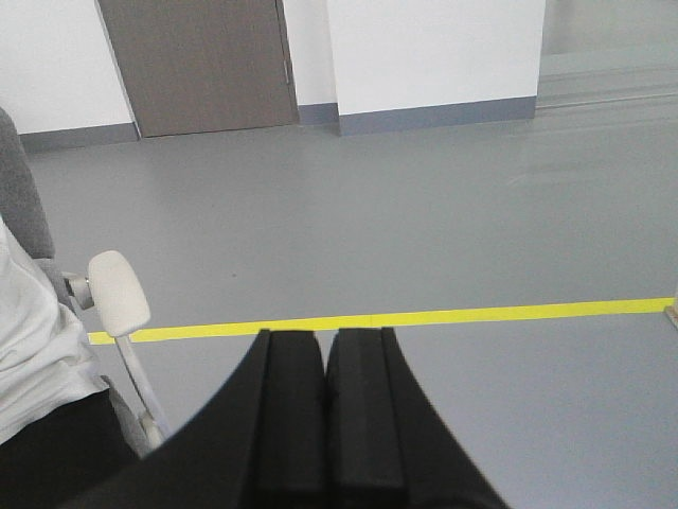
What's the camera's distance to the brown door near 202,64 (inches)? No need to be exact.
Around 112 inches.
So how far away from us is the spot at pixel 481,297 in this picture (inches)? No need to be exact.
Around 59 inches.
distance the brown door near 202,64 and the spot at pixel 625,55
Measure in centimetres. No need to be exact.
Around 213 centimetres.
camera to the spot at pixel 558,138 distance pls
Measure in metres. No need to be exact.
Around 2.36 metres.
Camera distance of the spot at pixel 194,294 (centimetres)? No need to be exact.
Around 169 centimetres.
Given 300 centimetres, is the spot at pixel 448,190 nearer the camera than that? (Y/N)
Y.
